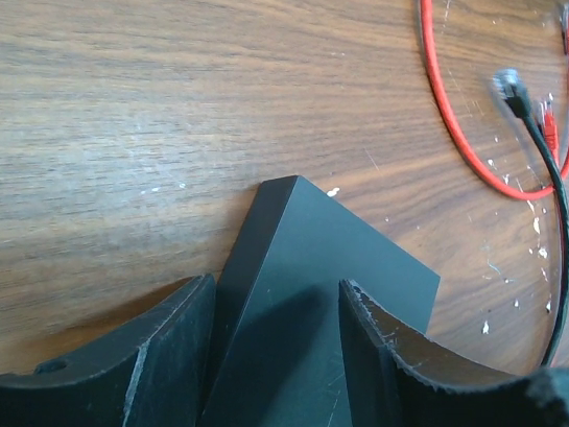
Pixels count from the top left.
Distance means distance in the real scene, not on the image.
The vector from the point at 166,34 to the point at 420,270 has a length of 14.6 cm.
In camera coordinates, the point at 463,52 has a depth of 26.4 cm.
The distance from the camera to the point at 166,34 is 14.8 cm.
The point at 275,129 has a depth from the camera of 17.4 cm.
The distance from the camera to the point at 420,270 is 18.8 cm.
The z-distance from the camera to the point at 23,65 is 12.2 cm.
